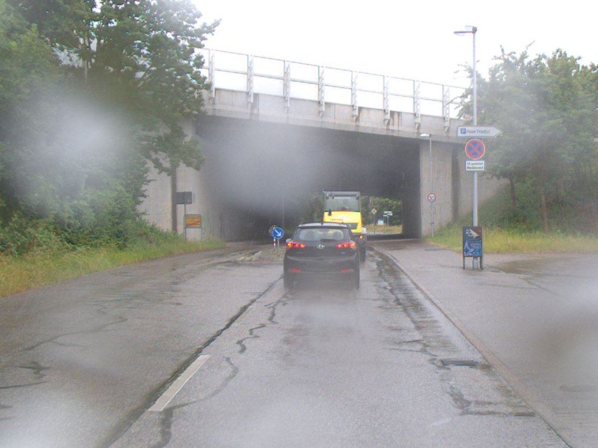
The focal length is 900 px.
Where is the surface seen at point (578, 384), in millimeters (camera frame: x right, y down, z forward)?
(2536, 1388, 8051)

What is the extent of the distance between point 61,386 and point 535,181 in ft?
159

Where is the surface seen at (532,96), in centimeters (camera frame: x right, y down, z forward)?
(1189, -620, 4523)

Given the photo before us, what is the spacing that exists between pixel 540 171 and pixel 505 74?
1255 cm

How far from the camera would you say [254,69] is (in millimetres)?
54776

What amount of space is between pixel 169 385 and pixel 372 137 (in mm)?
54163

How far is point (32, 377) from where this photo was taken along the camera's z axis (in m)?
8.69

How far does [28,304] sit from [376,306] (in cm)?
610

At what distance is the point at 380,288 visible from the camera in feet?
65.5

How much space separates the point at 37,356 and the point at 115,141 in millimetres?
28438

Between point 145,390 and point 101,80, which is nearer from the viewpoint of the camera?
point 145,390

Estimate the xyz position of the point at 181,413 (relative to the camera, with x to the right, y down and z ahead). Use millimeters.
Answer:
(-919, 1413, 7110)

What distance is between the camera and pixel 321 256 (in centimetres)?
1963

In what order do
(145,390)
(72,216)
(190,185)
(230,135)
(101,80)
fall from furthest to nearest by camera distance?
1. (230,135)
2. (190,185)
3. (101,80)
4. (72,216)
5. (145,390)

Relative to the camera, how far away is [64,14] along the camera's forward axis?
3585 cm

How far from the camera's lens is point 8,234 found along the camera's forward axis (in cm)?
2247

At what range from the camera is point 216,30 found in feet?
144

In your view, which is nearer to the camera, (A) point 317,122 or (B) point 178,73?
(B) point 178,73

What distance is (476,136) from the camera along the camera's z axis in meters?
27.4

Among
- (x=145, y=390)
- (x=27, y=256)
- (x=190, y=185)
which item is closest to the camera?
(x=145, y=390)

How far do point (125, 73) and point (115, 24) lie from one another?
288 inches

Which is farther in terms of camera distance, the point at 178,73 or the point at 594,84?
the point at 594,84

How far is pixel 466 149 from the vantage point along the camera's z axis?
2715cm
